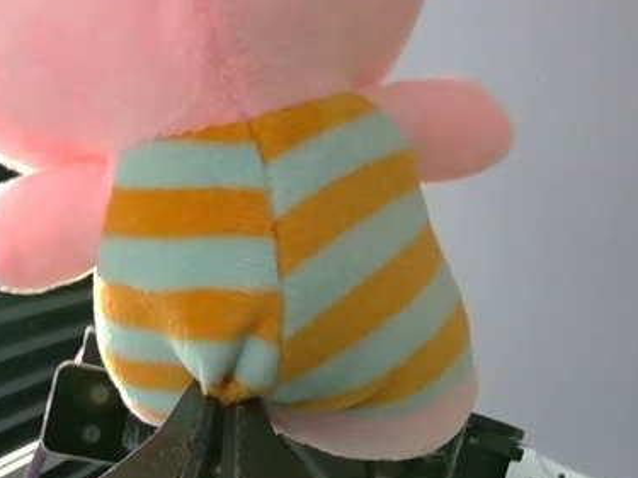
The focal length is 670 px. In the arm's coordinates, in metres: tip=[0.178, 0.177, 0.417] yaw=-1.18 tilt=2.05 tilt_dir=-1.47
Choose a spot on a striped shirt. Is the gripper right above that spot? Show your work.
Striped shirt: pixel (273, 269)
Where the gripper would land: (319, 428)
Gap right in the picture ~ 0.001 m
Gap up in the picture ~ -0.035 m, ignoring height (the point only appears above the landing spot because of the viewpoint)
Picture right, in the arm's axes = (cos(yaw), sin(yaw)) = (cos(-1.18), sin(-1.18)) = (0.381, -0.925)
Picture up, in the arm's axes = (-sin(yaw), cos(yaw)) = (0.925, 0.381)
Move = gap right * picture right + gap up * picture up = 0.001 * (0.381, -0.925) + (-0.035) * (0.925, 0.381) = (-0.032, -0.014) m
New position = tip + move = (0.178, 0.177) + (-0.032, -0.014) = (0.146, 0.163) m
Length of the move = sqrt((-0.032)**2 + (-0.014)**2) = 0.035 m
Lined up (within 0.02 m)? 0.035 >= 0.02, so no
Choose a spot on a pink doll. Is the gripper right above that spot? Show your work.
Pink doll: pixel (177, 65)
Where the gripper would land: (319, 428)
Gap right in the picture ~ 0.017 m, ignoring height (the point only appears left of the landing spot because of the viewpoint)
Gap up in the picture ~ -0.064 m, ignoring height (the point only appears above the landing spot because of the viewpoint)
Picture right, in the arm's axes = (cos(yaw), sin(yaw)) = (cos(-1.18), sin(-1.18)) = (0.381, -0.925)
Picture up, in the arm's axes = (-sin(yaw), cos(yaw)) = (0.925, 0.381)
Move = gap right * picture right + gap up * picture up = 0.017 * (0.381, -0.925) + (-0.064) * (0.925, 0.381) = (-0.053, -0.040) m
New position = tip + move = (0.178, 0.177) + (-0.053, -0.040) = (0.125, 0.137) m
Length of the move = sqrt((-0.053)**2 + (-0.040)**2) = 0.066 m
Lined up (within 0.02 m)? 0.066 >= 0.02, so no
